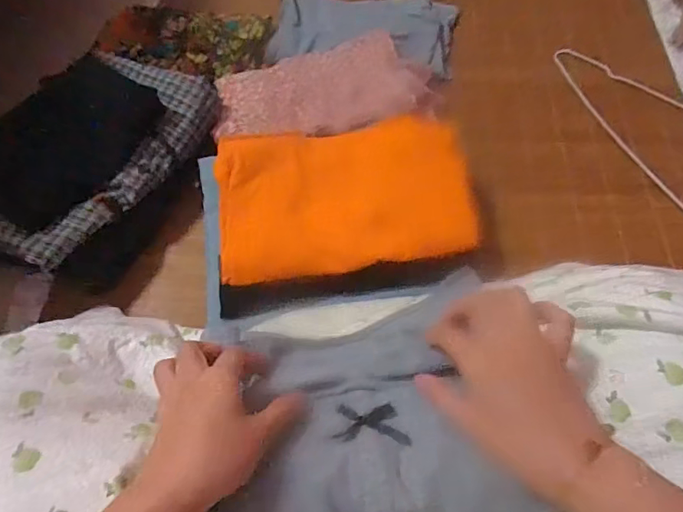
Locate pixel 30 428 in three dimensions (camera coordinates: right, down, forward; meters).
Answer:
(-0.211, 0.117, 0.343)

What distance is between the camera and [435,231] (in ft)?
1.845

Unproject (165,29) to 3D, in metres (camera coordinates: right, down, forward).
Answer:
(-0.308, -0.396, 0.885)

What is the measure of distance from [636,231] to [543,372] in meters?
0.436

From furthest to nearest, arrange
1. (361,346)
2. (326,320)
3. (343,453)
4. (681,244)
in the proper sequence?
1. (681,244)
2. (326,320)
3. (361,346)
4. (343,453)

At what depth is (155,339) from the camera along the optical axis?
0.463m

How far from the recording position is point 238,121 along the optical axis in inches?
26.98

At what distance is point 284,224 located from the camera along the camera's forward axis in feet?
1.903

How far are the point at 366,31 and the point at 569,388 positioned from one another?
67.4 cm

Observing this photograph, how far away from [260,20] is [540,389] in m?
0.774

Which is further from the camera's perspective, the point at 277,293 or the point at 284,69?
the point at 284,69

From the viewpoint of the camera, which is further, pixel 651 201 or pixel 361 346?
pixel 651 201

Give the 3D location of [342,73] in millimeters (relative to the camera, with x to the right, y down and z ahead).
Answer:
(1, -263, 732)

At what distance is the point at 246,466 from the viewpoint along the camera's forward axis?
0.329m

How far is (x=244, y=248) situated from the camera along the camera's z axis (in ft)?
1.883

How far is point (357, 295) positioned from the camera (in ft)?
1.877

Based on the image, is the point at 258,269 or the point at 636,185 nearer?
the point at 258,269

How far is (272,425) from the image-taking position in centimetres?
35.0

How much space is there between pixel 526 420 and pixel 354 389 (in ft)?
0.469

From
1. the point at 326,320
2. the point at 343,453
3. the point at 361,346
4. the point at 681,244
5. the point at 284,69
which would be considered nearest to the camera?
the point at 343,453

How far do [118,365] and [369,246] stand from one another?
283 mm

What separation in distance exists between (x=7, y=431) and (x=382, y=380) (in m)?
0.268

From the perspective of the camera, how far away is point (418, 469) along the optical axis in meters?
0.352
